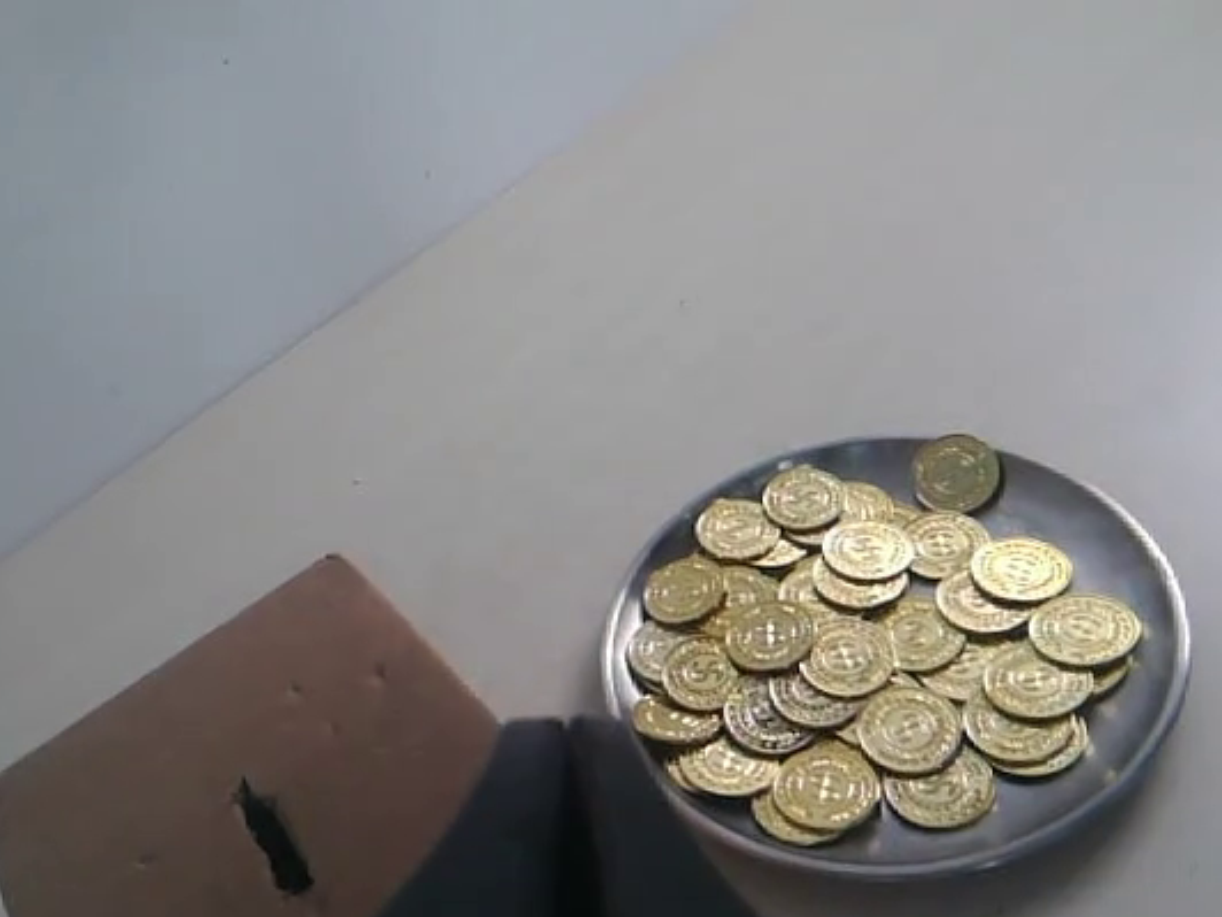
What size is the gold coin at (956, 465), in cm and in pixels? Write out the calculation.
Physical span ≈ 3.3 cm
Opposite edges: (956, 435), (956, 511)
Span in pixels = 511 - 435 = 76 px
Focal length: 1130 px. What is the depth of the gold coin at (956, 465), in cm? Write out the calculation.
Distance from the camera = focal length × physical span / span in pixels = 1130 × 3.3 / 76 = 49.1 cm
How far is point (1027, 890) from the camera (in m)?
0.34
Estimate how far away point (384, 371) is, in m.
0.67
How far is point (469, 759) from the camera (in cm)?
30.1
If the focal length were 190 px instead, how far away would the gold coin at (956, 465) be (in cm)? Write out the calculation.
Distance from the camera = focal length × physical span / span in pixels = 190 × 3.3 / 76 = 8.2 cm
